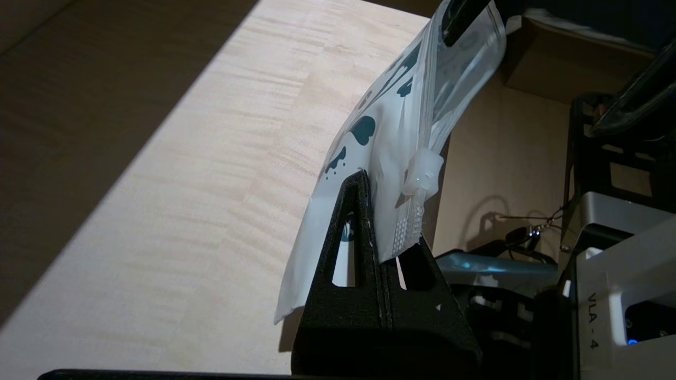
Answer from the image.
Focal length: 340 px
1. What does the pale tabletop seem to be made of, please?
It seems to be made of light-coloured wood or a wood-look laminate.
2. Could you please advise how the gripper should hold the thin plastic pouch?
Gently, by its edge
3. For my depth test, please say which of the spot at pixel x=465, y=163 and the white zipper slider at x=423, y=174 is the farther object. Tell me briefly.
the spot at pixel x=465, y=163
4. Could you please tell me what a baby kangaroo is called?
A joey
5. Need to know how much deeper the spot at pixel x=174, y=21 is than the spot at pixel x=376, y=295. Tell me briefly.
Close to 232 millimetres.
6. How far off is the spot at pixel x=21, y=226 from whoever took this picture? Answer in a sentence.
That's 201 millimetres.
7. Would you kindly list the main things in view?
There is a black gripper, a white pouch with dark teal markings, a pale wood-look surface, a cardboard-coloured box, and some black and white equipment.
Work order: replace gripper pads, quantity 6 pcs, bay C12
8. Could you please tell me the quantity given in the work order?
The quantity given is 6 pcs.
